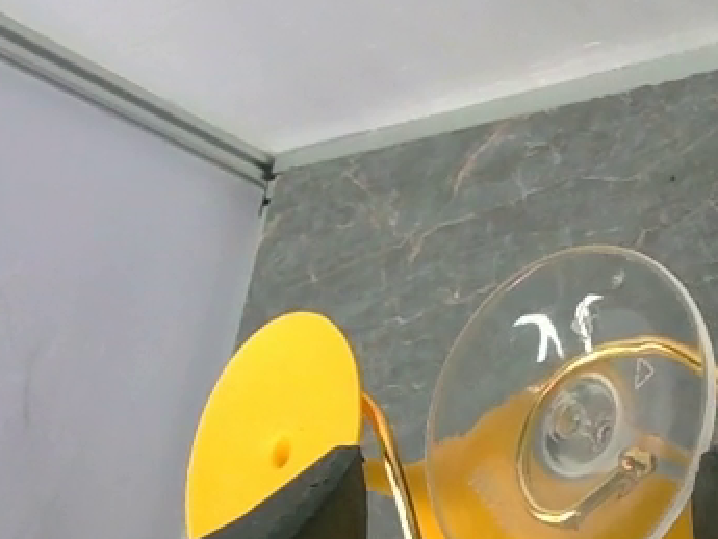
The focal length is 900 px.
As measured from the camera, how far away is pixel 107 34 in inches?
34.15

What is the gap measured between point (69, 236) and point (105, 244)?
1.33 inches

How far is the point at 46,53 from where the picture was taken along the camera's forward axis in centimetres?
90.8

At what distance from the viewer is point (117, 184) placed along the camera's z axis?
0.964 meters

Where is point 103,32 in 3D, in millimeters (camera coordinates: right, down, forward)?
(-216, -204, 869)

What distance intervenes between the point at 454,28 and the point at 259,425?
20.57 inches

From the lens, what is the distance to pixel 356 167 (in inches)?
34.80

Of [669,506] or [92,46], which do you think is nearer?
[669,506]

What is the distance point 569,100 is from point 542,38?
51mm

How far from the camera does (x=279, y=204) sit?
3.174 ft

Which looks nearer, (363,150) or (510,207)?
(510,207)

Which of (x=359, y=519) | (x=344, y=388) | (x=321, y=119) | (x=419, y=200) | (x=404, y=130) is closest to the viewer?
(x=359, y=519)

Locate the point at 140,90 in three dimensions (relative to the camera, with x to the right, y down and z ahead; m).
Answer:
(-0.205, -0.171, 0.958)

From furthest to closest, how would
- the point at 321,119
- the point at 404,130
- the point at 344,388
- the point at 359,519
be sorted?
the point at 321,119
the point at 404,130
the point at 344,388
the point at 359,519

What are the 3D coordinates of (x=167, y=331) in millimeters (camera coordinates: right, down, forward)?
(-191, 67, 984)

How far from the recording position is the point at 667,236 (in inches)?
22.71

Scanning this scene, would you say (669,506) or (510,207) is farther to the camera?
(510,207)

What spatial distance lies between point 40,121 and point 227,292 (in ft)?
0.780

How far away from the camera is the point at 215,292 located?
1021 mm

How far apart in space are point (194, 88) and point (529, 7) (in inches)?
15.37

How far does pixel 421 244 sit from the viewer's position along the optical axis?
30.27 inches

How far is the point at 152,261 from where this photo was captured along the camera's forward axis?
0.979 metres

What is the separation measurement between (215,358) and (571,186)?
494 millimetres
